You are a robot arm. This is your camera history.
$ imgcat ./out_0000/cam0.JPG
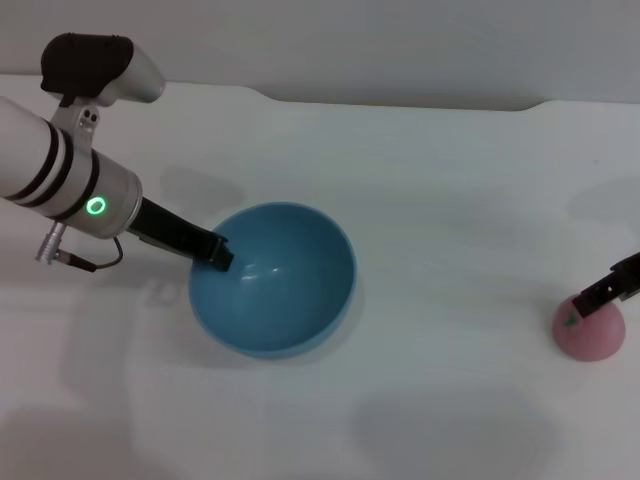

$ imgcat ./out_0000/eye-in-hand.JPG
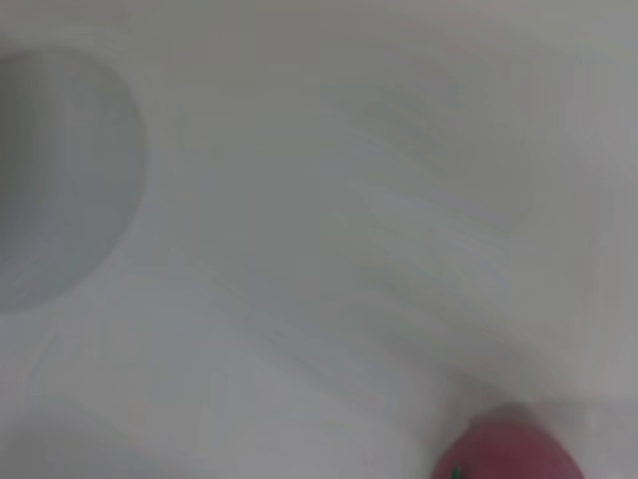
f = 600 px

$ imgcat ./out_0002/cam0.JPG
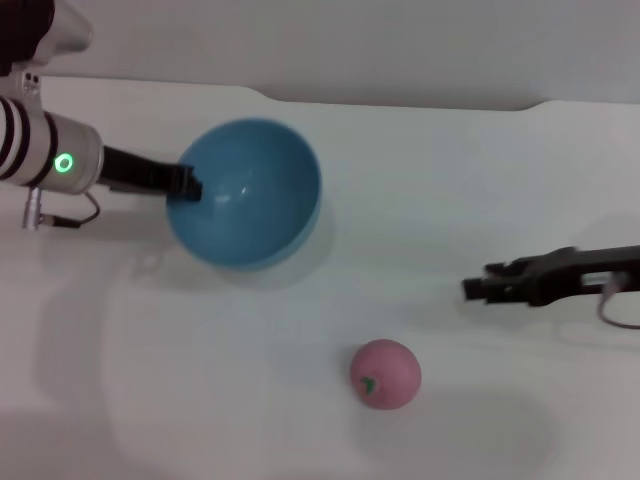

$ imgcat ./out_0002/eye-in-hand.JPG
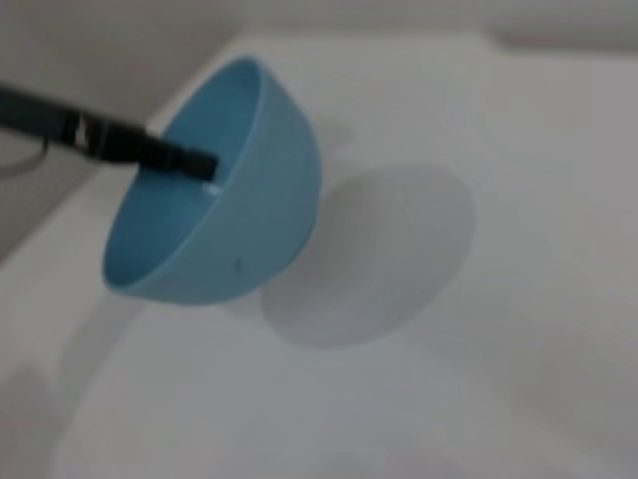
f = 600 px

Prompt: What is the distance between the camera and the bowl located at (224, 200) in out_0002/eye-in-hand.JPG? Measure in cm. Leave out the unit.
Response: 27.6

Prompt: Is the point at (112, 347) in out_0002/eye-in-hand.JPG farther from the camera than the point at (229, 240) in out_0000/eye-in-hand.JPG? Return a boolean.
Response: true

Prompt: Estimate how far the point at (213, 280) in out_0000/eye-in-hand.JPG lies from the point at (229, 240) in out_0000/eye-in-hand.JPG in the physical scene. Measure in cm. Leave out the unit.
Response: 2.2

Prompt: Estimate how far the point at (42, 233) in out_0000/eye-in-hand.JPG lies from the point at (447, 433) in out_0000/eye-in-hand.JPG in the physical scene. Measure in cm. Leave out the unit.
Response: 23.3

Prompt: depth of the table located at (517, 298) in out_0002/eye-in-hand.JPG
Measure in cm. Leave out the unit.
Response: 33.2

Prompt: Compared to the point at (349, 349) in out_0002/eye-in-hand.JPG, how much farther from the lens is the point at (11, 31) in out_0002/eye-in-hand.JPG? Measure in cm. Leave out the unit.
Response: 57.3

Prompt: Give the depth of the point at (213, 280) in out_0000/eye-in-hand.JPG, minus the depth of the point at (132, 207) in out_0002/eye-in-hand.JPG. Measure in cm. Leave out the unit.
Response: -8.7

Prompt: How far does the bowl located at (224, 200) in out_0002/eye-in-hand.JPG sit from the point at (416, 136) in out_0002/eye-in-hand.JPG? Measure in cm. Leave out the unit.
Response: 24.4

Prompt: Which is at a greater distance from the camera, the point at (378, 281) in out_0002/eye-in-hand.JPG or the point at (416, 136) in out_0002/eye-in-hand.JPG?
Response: point at (416, 136) in out_0002/eye-in-hand.JPG

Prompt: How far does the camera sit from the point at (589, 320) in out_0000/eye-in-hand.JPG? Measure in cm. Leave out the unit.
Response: 26.9

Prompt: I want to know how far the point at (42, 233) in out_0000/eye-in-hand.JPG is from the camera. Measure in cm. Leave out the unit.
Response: 32.8

